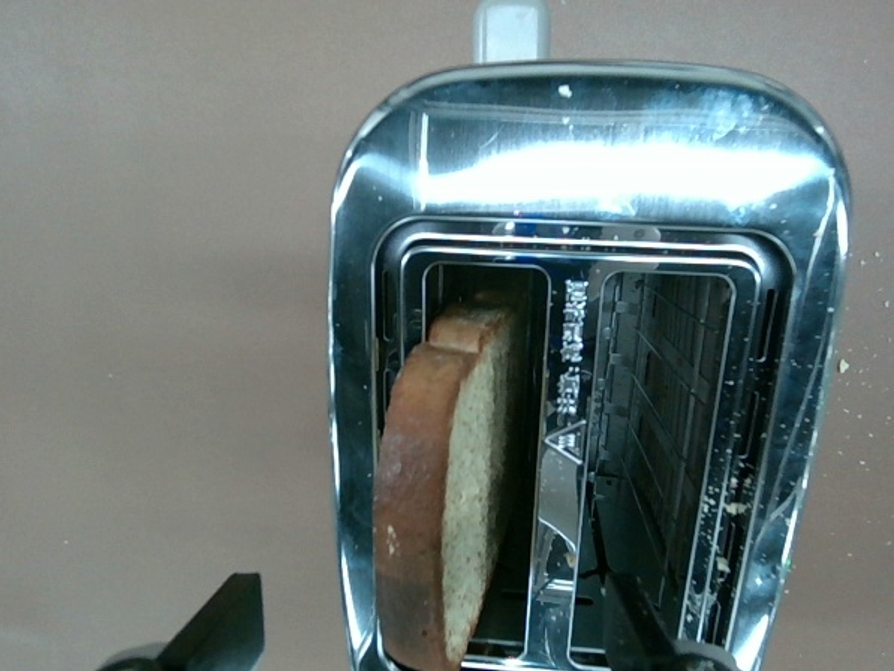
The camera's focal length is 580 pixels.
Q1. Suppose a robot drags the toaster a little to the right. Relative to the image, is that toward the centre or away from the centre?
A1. away from the centre

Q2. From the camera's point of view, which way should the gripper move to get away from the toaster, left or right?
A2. left

